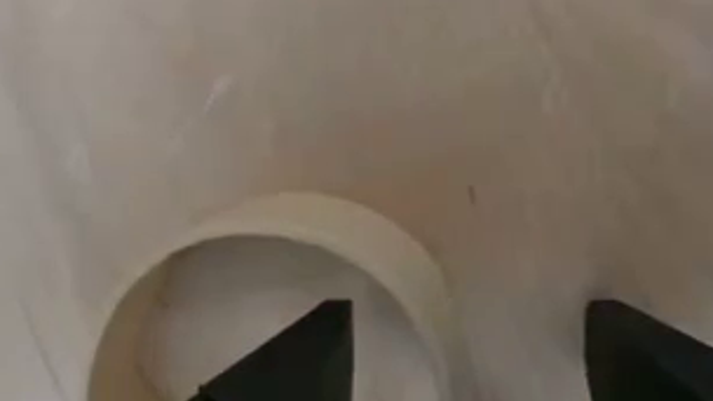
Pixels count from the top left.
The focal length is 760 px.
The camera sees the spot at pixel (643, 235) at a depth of 8.2 centimetres.
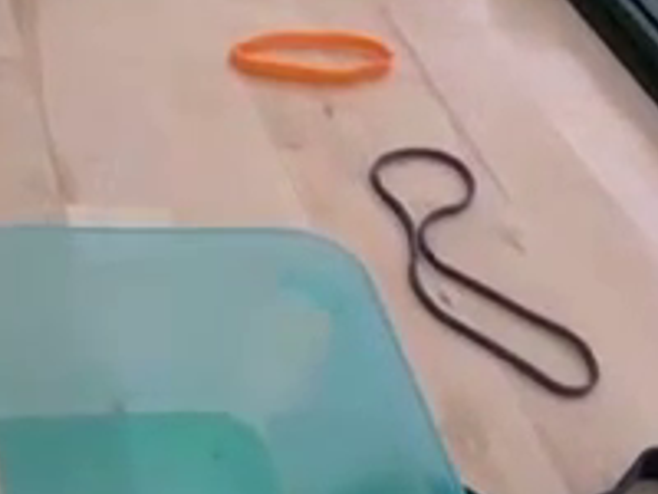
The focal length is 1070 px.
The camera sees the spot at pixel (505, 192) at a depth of 46.7 centimetres.
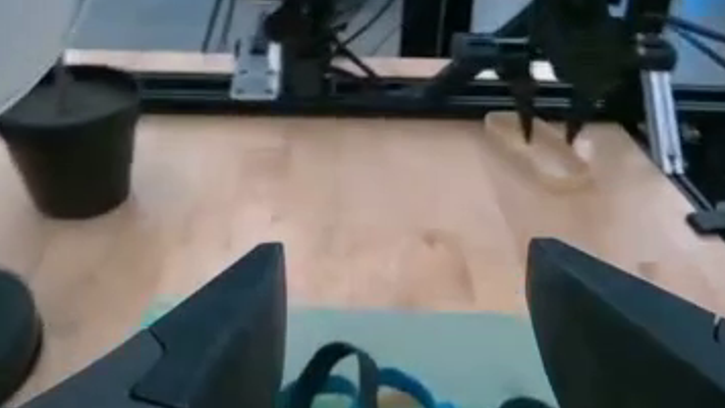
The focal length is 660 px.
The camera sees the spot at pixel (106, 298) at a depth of 47.1 centimetres.
